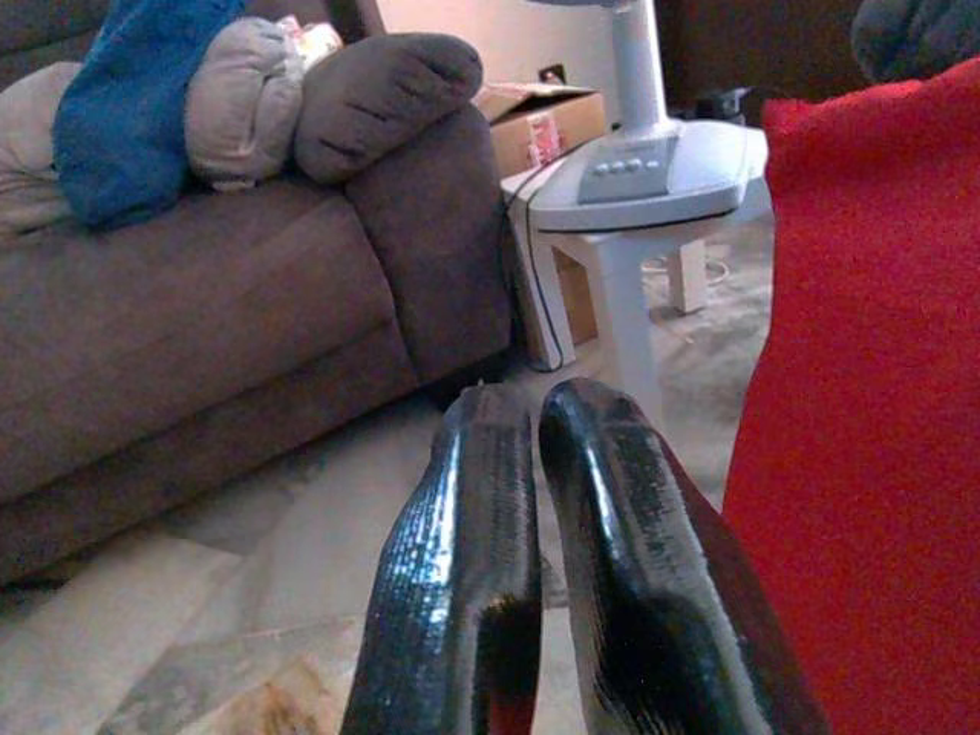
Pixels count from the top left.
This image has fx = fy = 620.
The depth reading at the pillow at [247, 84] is 32.8 inches.
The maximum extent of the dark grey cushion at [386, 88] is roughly 10.2 inches.
